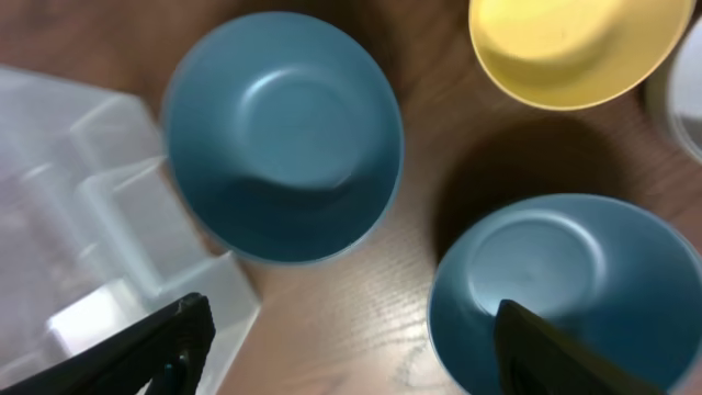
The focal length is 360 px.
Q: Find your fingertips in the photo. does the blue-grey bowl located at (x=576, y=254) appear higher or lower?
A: higher
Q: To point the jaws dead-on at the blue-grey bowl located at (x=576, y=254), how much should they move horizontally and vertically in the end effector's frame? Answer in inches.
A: 7.0 in to the right and 3.3 in down
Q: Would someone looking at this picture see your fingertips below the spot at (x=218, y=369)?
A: no
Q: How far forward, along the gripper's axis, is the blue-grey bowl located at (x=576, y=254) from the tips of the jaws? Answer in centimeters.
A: 16.2 cm
